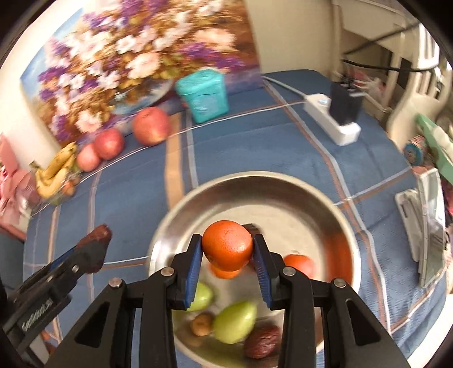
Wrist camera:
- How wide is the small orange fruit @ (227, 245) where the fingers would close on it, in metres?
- Maybe 0.035 metres.
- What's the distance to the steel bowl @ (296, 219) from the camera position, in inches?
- Somewhere near 7.8 inches.
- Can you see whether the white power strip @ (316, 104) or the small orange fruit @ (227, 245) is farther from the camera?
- The more distant is the white power strip.
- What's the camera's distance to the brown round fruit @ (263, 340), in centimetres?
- 12.1 centimetres from the camera.
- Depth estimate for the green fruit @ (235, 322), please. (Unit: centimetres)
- Approximately 13.3 centimetres.
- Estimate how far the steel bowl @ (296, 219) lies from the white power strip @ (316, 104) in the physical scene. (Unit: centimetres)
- Roughly 21.8 centimetres.
